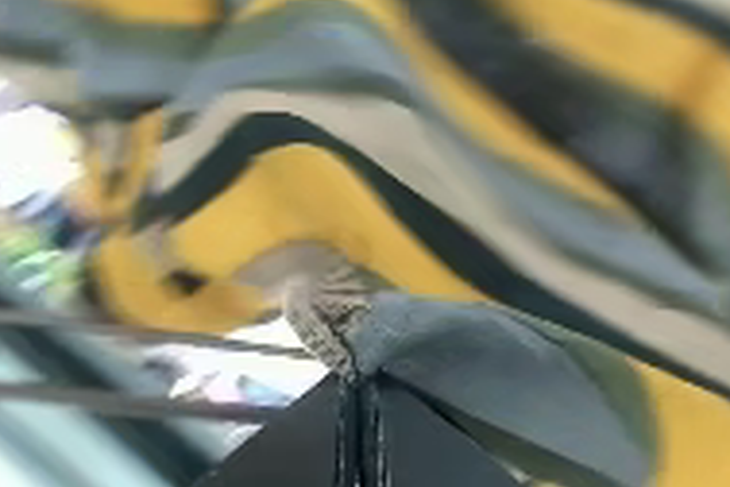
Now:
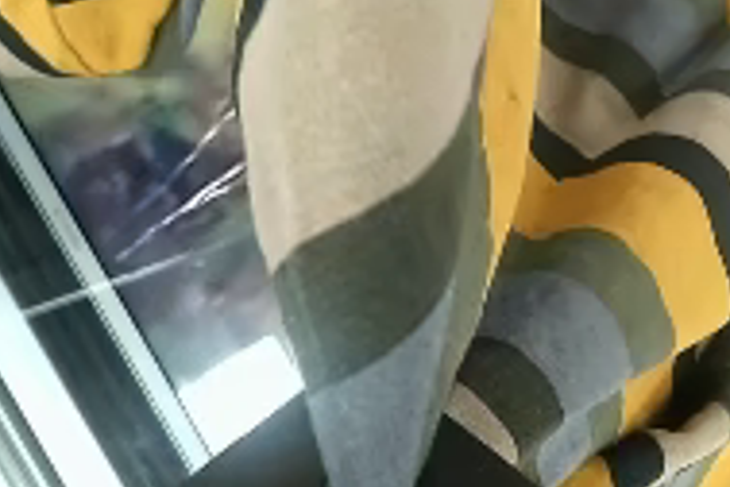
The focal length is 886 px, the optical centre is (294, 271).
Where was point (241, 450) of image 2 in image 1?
on the gripper
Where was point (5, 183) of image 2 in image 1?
[175, 446]
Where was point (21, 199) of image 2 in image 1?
[192, 453]
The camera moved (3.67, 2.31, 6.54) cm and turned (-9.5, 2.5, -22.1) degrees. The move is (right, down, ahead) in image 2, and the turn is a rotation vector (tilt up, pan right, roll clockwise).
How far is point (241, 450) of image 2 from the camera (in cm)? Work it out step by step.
In image 1: it moves with the camera, so can't triangulate
Depth by eye ≈ 13.1 cm
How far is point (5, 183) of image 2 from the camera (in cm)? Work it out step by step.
In image 1: (175, 446)
Lens distortion: small
Corrected for the turn = (175, 446) rotated by (9.5, -2.5, 22.1) degrees = (109, 237)
Disparity in x = 109 − 5 = 104 px
Pixels from centre = 109 − 294 = -185 px
Depth = (focal length × move right − pixels from centre × move ahead) ÷ disparity = (886 × 3.67 − (-185) × 6.54) ÷ 104 = (3251.62 − (-1209.9)) ÷ 104 = 4461.52 ÷ 104 = 42.9 cm
